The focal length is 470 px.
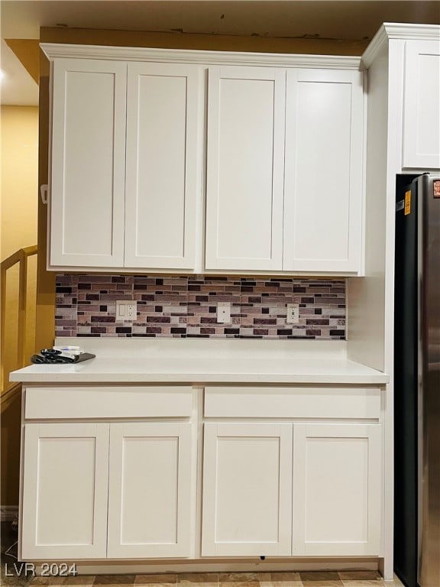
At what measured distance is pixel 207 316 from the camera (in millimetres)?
2699

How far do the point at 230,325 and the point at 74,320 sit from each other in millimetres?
874

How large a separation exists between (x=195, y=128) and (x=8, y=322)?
227cm

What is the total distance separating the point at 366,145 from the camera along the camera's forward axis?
242cm

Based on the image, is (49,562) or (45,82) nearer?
(49,562)

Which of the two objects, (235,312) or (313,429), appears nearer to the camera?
(313,429)

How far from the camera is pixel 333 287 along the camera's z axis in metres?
2.75

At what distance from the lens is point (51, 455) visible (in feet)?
6.73

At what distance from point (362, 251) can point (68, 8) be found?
2000 millimetres

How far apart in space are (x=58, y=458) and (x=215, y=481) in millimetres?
688

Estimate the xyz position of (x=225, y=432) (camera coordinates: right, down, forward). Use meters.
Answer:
(0.03, 0.61, 2.10)

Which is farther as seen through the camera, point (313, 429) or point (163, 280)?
point (163, 280)

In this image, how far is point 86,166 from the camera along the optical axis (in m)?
2.35

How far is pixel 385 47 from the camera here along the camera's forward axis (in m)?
2.20

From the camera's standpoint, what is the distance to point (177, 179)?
237 centimetres

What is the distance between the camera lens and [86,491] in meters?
2.06

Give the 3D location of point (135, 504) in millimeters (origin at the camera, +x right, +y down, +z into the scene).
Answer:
(-368, 917, 2066)

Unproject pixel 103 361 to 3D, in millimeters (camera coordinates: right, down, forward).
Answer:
(-605, 351, 2465)

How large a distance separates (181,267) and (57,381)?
795mm

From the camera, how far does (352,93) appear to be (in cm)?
241

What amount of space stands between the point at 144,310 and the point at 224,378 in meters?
0.79
